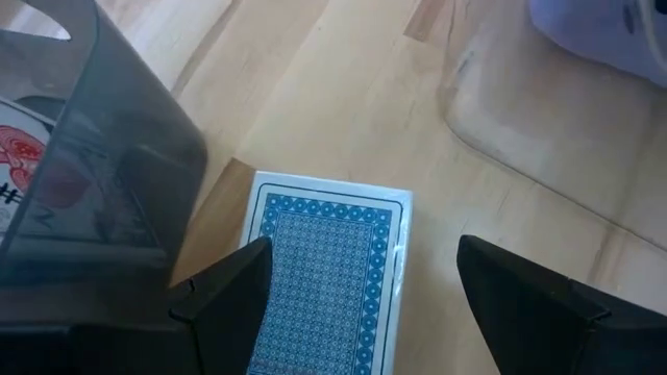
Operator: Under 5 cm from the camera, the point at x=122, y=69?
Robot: no
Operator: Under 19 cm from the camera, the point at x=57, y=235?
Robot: yes
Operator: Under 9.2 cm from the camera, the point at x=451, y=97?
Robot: no
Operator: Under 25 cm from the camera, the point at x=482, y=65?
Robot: yes
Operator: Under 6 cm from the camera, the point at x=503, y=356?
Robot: no
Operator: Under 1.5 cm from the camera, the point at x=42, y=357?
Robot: no
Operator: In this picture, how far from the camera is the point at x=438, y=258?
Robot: approx. 13.7 cm
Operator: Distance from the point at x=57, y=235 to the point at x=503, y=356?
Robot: approx. 11.9 cm
